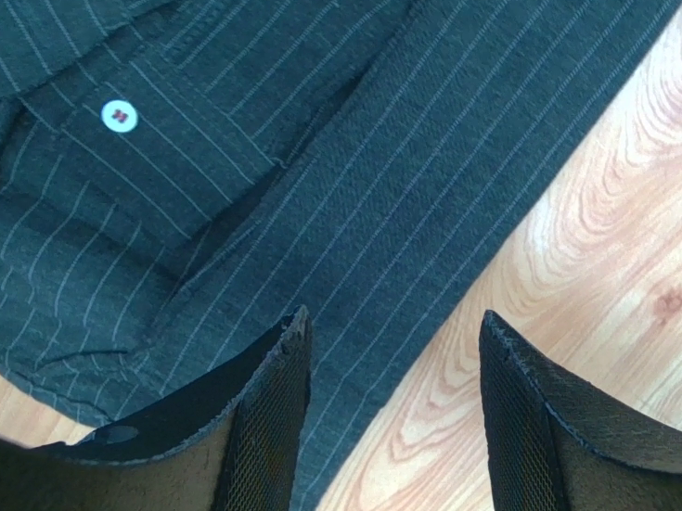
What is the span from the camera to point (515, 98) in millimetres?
215

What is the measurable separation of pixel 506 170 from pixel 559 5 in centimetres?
6.1

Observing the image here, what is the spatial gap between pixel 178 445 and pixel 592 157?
200mm

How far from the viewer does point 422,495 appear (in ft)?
0.88

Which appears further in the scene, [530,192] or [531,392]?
[530,192]

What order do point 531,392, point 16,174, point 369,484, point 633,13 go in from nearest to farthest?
point 531,392
point 633,13
point 16,174
point 369,484

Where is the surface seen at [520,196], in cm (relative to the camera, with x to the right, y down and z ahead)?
(6.8, -2.3, 22.3)

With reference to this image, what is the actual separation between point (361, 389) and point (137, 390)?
3.78 inches

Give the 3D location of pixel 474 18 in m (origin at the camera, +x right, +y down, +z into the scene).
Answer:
(0.048, -0.084, 0.209)

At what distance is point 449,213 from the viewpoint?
0.742 feet

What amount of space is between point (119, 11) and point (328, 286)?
121 millimetres

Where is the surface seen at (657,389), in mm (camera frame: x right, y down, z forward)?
(135, 58, 245)

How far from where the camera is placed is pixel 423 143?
0.22m

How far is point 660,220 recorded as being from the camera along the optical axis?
0.745ft

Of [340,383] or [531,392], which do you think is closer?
[531,392]

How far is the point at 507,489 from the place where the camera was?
10.8 cm

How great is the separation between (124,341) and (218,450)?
7.27 inches

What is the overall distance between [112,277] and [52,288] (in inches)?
0.86

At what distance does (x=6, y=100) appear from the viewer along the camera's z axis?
215mm

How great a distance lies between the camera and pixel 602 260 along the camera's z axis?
23.3cm

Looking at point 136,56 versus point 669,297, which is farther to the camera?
point 669,297

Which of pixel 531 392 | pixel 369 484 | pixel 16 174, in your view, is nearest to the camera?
pixel 531 392

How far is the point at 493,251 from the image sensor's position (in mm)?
230
